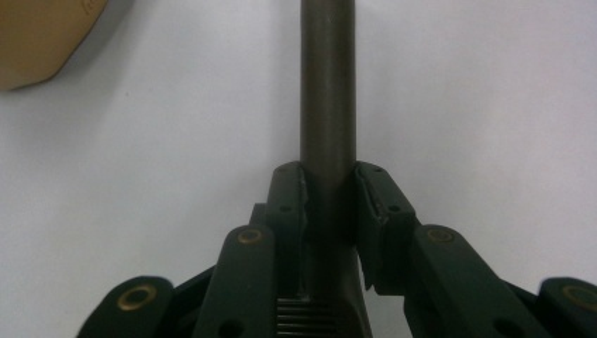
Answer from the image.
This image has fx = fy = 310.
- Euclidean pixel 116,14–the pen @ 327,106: 0.091 m.
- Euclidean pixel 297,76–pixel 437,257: 0.083 m.
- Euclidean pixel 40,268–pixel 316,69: 0.114 m.
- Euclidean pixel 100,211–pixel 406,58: 0.129 m.
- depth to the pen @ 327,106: 0.086 m.
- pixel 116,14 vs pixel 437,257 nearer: Pixel 437,257.
